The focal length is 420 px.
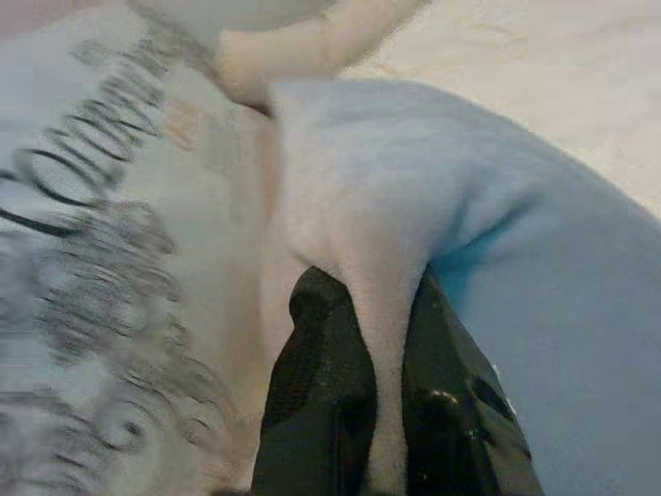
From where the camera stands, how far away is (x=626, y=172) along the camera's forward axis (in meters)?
0.40

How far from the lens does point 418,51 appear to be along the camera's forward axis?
2.818 feet

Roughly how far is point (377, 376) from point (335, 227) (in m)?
0.03

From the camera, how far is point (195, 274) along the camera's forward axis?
1.081 ft

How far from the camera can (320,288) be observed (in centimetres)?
7.4

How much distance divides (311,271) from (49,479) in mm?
165

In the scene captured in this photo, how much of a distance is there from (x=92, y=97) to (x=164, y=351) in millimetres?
283

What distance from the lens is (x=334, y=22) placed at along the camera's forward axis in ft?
3.20

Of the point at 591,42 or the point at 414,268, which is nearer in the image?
the point at 414,268

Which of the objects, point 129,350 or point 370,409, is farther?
point 129,350

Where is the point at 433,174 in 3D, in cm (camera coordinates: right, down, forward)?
(2.3, -1.8, 9.7)

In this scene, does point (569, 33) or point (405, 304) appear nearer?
point (405, 304)

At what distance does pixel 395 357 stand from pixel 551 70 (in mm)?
643

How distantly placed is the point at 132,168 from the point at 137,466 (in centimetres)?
25.5

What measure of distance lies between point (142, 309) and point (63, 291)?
0.05 meters

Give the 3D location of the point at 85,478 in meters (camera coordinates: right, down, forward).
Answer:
(-0.104, 0.096, 0.177)

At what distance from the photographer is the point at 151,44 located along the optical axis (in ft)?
2.03

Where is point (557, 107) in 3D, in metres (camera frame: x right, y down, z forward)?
(0.277, -0.176, 0.518)

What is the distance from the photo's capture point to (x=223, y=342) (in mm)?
301

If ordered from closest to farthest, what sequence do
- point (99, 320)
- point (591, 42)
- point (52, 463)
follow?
1. point (52, 463)
2. point (99, 320)
3. point (591, 42)

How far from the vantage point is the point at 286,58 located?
0.94 meters

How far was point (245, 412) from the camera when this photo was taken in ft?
0.88

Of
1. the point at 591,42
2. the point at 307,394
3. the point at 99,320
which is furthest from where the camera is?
the point at 591,42
